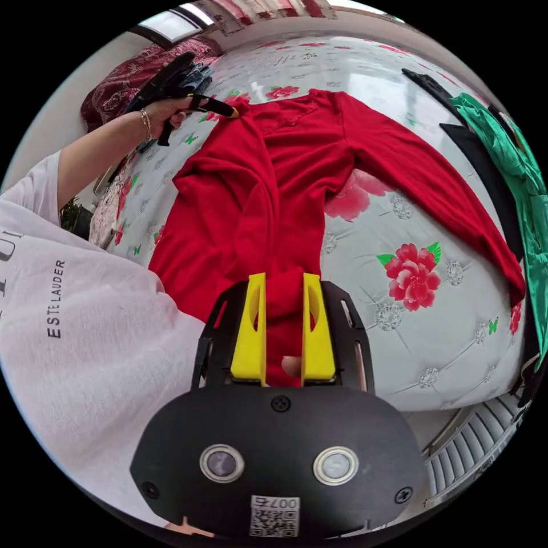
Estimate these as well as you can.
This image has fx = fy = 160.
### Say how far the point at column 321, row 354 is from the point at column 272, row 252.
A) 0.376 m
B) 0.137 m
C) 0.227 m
B

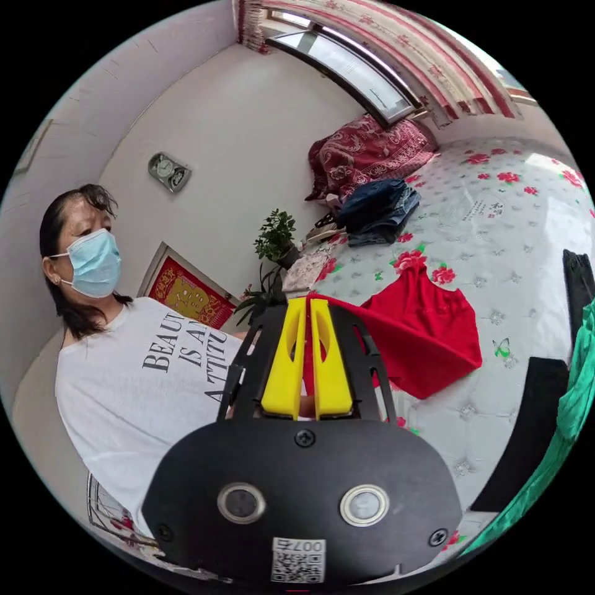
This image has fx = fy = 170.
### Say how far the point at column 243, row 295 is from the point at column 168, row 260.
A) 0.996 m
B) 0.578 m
A

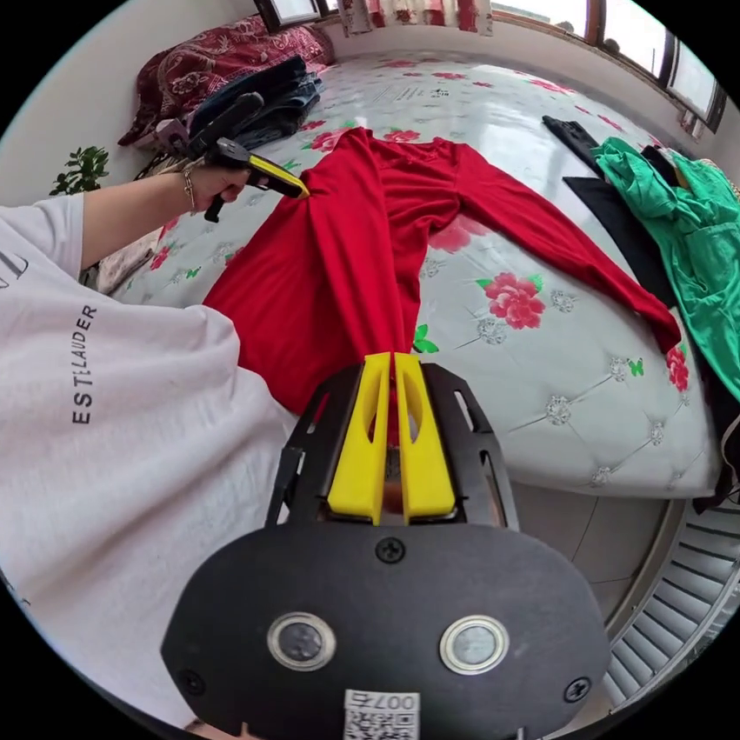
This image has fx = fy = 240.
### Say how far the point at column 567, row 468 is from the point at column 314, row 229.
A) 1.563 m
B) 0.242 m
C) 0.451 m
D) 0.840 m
C

